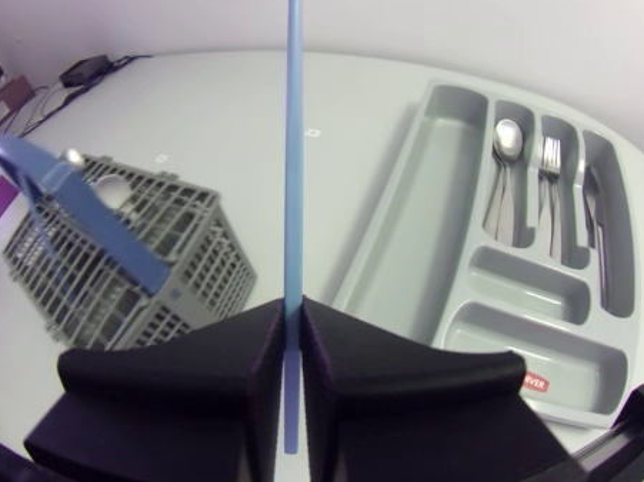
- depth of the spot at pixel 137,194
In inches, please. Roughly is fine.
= 9
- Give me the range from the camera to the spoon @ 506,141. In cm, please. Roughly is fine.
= 35
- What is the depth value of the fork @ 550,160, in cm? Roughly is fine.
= 33
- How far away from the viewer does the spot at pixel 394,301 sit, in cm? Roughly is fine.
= 28
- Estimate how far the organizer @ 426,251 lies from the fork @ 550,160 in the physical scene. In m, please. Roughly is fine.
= 0.22
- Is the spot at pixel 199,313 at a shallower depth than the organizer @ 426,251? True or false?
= true
